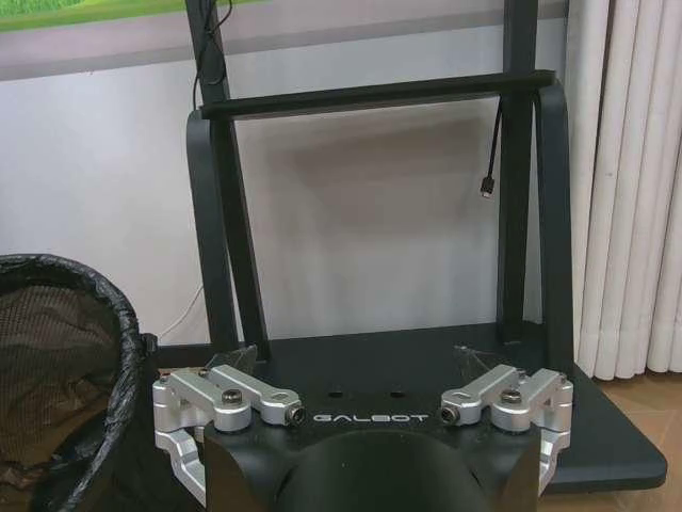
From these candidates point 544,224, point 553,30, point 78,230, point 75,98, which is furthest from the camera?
point 78,230

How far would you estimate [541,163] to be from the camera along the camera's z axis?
0.601 m

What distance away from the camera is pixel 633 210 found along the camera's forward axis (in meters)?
0.708

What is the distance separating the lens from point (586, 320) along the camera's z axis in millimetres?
779

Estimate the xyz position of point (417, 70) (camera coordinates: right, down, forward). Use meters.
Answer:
(0.158, -0.363, 0.802)

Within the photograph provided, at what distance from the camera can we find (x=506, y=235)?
77.7 centimetres

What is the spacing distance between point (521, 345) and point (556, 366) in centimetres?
20.1

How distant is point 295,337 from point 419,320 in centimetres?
29.4

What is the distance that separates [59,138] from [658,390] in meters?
1.317

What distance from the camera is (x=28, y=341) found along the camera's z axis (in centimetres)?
32.8

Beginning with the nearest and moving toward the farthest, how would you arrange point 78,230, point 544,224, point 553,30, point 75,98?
point 544,224, point 553,30, point 75,98, point 78,230

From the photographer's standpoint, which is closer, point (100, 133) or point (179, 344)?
point (100, 133)

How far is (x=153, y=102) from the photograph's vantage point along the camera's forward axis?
0.843 m

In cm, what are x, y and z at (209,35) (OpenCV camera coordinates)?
(-20.5, -36.1, 67.0)

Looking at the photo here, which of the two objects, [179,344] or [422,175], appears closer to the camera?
[422,175]

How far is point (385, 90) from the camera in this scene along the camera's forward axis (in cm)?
53.8

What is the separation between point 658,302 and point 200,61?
36.30 inches

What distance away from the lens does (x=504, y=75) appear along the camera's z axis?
1.744ft

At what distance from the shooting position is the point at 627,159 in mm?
686

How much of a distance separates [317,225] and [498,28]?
20.32 inches

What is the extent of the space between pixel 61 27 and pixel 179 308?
62.2cm

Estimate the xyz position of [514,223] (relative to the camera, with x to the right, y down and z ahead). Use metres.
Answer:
(0.329, -0.065, 0.764)

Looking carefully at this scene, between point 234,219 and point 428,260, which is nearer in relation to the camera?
point 234,219
